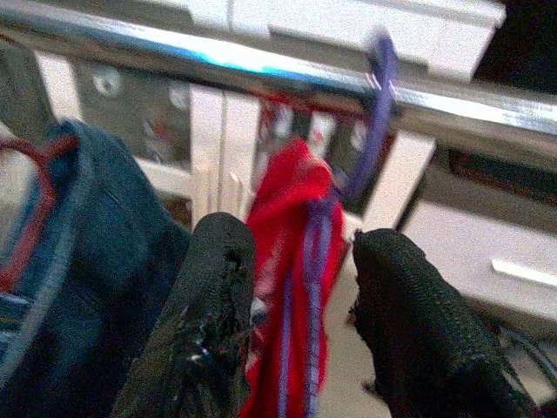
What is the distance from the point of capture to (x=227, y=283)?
67 millimetres

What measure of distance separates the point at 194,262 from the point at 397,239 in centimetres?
4.9

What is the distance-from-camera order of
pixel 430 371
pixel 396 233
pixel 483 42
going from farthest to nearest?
pixel 483 42, pixel 396 233, pixel 430 371

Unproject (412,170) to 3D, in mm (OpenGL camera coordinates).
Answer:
(245, 65, -647)

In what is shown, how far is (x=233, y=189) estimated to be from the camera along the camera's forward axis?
0.744 metres

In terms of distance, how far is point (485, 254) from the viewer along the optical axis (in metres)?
0.714

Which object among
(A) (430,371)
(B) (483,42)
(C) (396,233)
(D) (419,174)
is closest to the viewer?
(A) (430,371)

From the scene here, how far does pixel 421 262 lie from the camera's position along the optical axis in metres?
0.077

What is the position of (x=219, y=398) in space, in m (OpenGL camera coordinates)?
(-0.010, -0.032, -0.059)

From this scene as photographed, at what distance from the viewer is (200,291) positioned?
6.4cm

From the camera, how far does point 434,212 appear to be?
0.684 m

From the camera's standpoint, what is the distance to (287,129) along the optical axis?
2.424ft

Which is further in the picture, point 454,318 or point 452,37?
point 452,37

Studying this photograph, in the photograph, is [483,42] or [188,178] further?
[188,178]

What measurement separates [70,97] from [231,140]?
341mm

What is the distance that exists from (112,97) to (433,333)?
82.2 centimetres

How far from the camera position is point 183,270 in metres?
0.071

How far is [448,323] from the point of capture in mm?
61

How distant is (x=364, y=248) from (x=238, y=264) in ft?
0.115

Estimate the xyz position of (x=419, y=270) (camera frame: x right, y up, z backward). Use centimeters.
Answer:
(2.9, -1.4, -7.4)

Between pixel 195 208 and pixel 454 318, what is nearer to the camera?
pixel 454 318

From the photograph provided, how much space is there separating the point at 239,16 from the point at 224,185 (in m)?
0.327

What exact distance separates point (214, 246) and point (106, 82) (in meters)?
0.783
